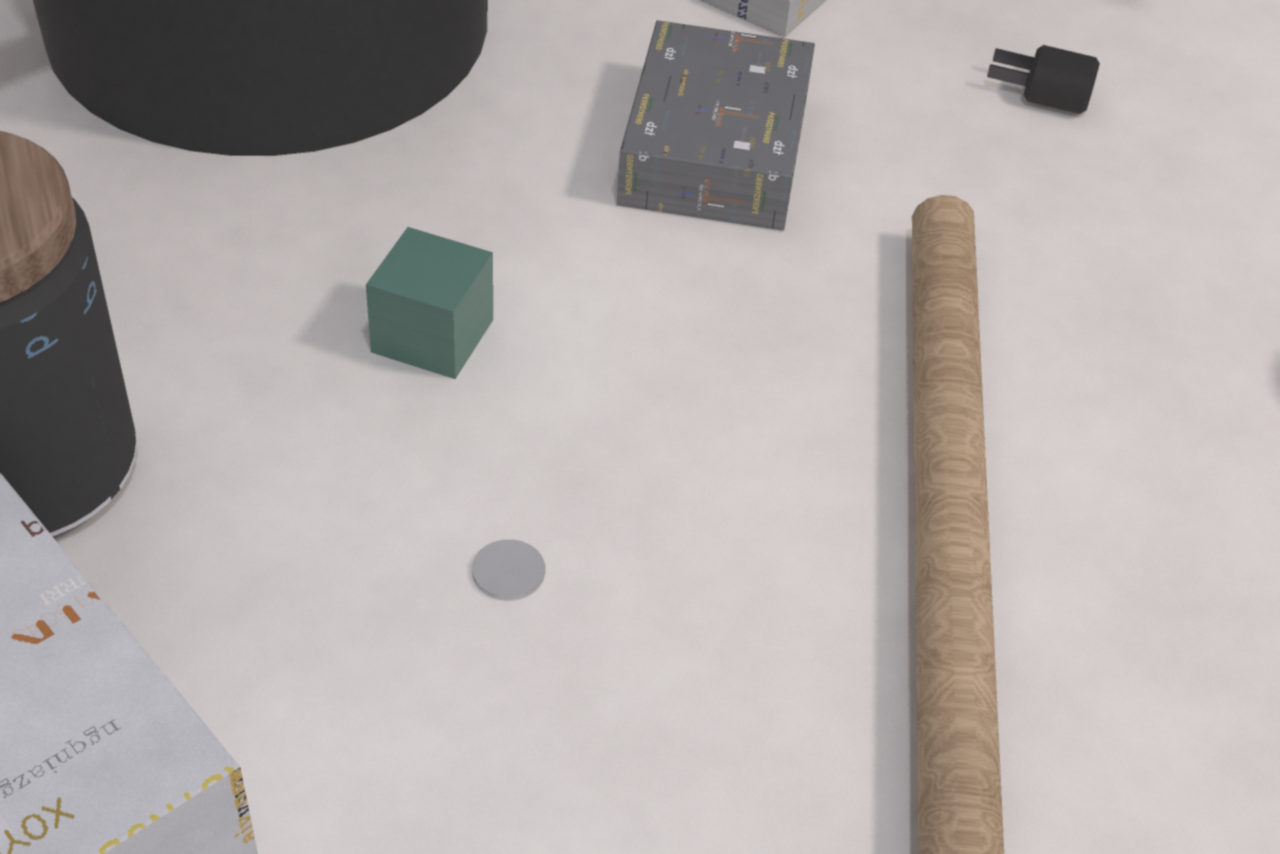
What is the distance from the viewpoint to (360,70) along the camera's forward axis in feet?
2.348

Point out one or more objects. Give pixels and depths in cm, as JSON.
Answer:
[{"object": "box", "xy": [716, 125], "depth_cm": 71.5}, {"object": "cube", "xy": [430, 302], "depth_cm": 62.9}]

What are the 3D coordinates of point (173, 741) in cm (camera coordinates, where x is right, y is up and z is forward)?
(-12.5, -8.4, 47.6)

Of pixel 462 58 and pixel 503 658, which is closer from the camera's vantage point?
pixel 503 658

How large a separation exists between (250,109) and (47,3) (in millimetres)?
93

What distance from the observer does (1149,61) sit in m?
0.812

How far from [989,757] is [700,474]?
15.3 cm

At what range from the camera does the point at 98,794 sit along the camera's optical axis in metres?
0.464

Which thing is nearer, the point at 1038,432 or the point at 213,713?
the point at 213,713

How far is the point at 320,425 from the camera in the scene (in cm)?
63.3

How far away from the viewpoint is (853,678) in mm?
572

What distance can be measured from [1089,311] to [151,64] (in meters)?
0.380

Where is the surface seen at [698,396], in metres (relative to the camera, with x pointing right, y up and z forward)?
(0.021, 0.011, 0.653)

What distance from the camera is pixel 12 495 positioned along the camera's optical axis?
53.0 centimetres

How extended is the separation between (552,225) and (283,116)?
0.385ft

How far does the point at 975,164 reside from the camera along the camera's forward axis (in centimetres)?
75.4

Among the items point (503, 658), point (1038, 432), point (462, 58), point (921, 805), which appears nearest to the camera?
point (921, 805)

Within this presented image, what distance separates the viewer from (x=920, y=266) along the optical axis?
679mm
